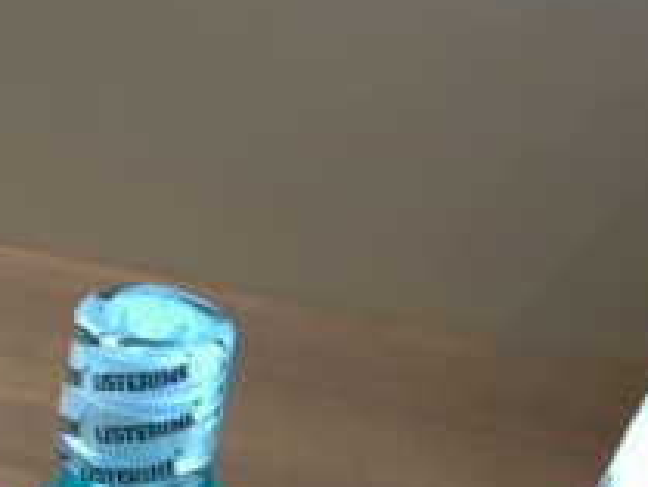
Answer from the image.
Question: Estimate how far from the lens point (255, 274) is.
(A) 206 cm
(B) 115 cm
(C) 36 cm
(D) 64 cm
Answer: D

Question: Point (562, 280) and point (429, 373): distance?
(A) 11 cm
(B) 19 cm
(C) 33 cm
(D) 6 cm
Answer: A

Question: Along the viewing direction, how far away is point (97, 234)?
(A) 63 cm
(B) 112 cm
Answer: A

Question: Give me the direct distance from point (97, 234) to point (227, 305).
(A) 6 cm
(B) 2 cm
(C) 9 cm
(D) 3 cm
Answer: C

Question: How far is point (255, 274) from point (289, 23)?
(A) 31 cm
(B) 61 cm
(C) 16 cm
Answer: C

